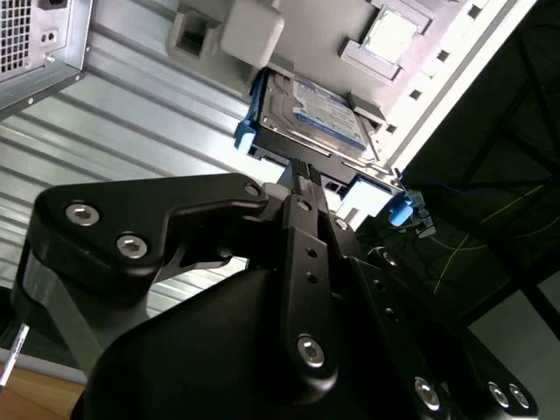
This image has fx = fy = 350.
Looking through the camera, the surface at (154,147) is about 14.9 inches away.
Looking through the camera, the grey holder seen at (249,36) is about 7.1 inches away.
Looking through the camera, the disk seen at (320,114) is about 10.2 inches away.
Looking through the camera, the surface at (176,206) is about 3.5 inches away.
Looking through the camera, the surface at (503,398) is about 3.2 inches away.
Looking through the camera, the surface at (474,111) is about 46.4 inches away.
